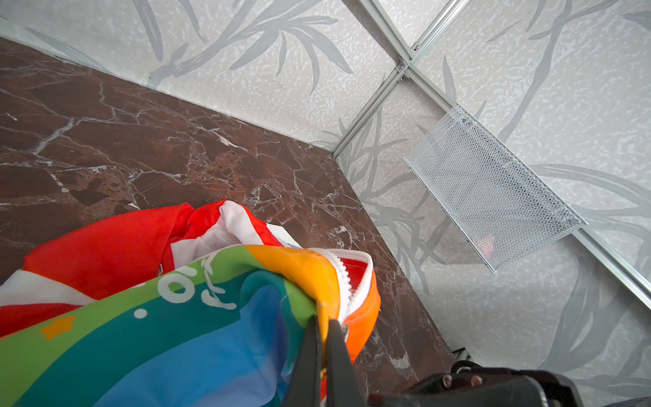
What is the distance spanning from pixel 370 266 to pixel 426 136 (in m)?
0.640

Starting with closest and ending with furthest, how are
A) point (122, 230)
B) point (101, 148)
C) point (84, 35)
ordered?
point (122, 230), point (101, 148), point (84, 35)

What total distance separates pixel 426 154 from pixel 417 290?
0.389 metres

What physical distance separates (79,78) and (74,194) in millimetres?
226

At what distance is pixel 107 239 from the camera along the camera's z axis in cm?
23.4

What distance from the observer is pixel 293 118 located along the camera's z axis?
0.728m

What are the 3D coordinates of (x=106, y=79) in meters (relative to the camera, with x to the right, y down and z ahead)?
(-0.380, -0.201, 0.397)

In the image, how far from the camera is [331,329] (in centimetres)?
8.3

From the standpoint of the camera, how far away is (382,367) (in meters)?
0.404

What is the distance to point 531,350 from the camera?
1.746 ft

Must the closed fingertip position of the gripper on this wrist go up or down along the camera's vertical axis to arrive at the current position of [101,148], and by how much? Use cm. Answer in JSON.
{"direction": "up", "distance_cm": 12.3}

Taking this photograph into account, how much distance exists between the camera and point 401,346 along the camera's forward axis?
1.540 feet

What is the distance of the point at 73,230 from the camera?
0.247 meters

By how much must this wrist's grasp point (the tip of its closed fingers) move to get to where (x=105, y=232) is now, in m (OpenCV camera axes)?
(-0.225, -0.022, 0.142)

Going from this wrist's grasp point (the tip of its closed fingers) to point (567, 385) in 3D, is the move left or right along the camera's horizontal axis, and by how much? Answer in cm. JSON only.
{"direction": "right", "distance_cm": 12.8}

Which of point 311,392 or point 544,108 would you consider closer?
point 311,392

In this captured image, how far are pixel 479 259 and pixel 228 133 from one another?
2.319 ft

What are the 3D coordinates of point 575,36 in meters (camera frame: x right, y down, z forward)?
(0.569, -0.352, 0.518)

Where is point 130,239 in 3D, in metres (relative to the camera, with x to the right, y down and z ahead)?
(-0.212, 0.038, 0.249)

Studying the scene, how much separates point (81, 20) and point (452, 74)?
844 millimetres

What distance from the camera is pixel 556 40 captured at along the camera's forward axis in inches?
21.16

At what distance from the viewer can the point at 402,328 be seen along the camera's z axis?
0.507m

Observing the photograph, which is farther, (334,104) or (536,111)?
(334,104)

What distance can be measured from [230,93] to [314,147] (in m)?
0.309

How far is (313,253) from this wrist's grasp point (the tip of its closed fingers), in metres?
0.035

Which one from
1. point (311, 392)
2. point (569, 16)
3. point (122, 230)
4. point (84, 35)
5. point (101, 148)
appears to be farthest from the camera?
point (569, 16)

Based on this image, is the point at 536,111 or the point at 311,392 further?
the point at 536,111
